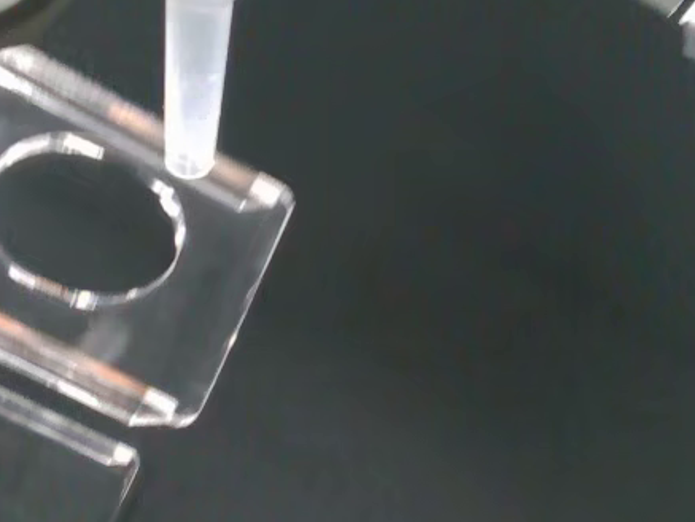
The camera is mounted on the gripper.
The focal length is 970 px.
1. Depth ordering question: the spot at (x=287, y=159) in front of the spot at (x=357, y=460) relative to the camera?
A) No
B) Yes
A) No
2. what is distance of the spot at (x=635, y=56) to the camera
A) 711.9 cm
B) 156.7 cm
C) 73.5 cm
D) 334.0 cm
C) 73.5 cm
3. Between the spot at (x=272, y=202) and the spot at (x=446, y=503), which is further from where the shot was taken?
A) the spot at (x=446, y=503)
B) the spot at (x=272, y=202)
A) the spot at (x=446, y=503)
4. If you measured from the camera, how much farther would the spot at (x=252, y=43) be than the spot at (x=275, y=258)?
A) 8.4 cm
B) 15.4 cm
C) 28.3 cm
A) 8.4 cm
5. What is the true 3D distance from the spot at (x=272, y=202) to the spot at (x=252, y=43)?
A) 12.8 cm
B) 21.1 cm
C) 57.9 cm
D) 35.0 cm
D) 35.0 cm
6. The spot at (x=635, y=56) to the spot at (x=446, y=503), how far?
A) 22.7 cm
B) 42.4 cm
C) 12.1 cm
B) 42.4 cm
